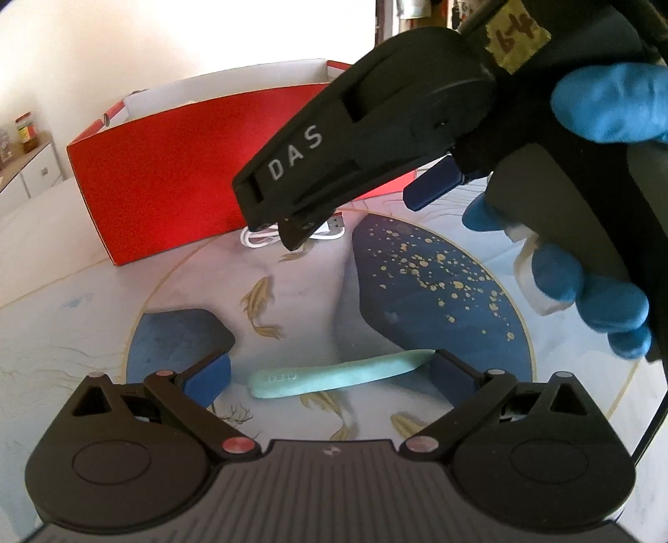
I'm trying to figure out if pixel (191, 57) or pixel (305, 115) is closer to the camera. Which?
Pixel (305, 115).
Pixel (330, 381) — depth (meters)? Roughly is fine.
0.14 metres.
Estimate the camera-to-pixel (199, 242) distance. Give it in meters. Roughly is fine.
0.23 metres.
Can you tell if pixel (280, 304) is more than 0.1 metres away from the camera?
Yep.
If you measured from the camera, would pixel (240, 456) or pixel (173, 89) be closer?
Pixel (240, 456).
